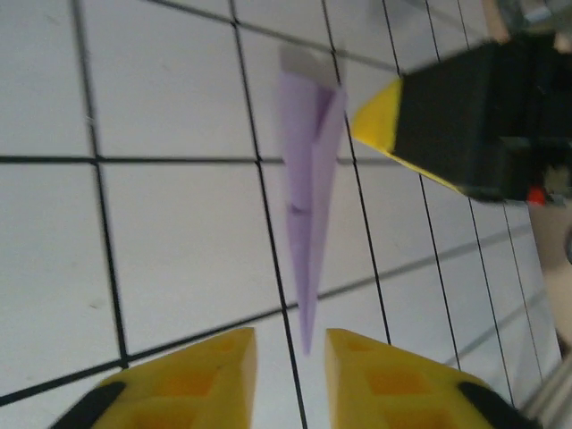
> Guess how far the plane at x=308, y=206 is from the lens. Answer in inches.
About 10.3in
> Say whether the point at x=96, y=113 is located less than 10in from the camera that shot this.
Yes
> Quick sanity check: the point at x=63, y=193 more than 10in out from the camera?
No
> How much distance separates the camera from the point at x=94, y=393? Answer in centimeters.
About 6.1cm
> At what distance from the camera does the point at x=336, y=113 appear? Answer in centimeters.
About 29.8cm
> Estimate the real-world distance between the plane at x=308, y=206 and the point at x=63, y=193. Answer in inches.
About 6.1in
